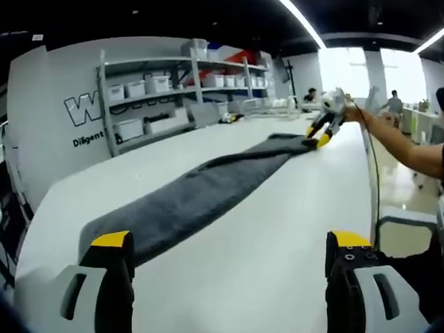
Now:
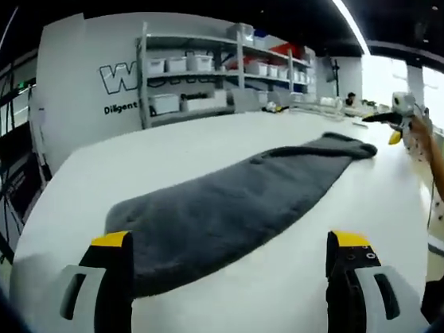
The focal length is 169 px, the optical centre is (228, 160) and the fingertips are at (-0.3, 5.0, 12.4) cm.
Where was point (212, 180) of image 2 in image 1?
[157, 195]
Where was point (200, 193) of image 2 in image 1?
[145, 207]
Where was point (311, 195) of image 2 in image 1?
[237, 196]
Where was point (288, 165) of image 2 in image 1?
[218, 174]
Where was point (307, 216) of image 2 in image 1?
[228, 215]
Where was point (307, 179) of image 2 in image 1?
[231, 183]
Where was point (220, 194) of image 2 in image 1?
[160, 206]
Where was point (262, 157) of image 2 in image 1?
[198, 170]
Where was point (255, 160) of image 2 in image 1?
[191, 174]
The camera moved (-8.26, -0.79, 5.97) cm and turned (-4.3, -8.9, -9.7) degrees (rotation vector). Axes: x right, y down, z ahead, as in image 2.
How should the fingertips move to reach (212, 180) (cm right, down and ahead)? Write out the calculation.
In image 1: (157, 195)
Lens distortion: too large to triangulate
Depth ≈ 30.8 cm
Right of the camera = (x − centre x) × depth / focal length = (212 − 228) × 30.8 / 169 = -2.9 cm
Down from the camera = (y − centre y) × depth / focal length = (180 − 160) × 30.8 / 169 = 3.6 cm
Offset = (right, down, depth) − fingertips = (-2.9, 3.6, 30.8) − (-0.3, 5.0, 12.4) = (-2.6, -1.4, 18.4) cm
Between the fingers? no
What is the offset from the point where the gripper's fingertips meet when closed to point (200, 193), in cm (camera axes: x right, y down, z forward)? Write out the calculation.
In image 1: (145, 207)
Lens distortion: too large to triangulate
Depth ≈ 26.9 cm
Right of the camera ≈ -4.6 cm
Down from the camera ≈ 5.4 cm
Offset = (right, down, depth) − fingertips = (-4.6, 5.4, 26.9) − (-0.3, 5.0, 12.4) = (-4.3, 0.4, 14.5) cm
Between the fingers? no
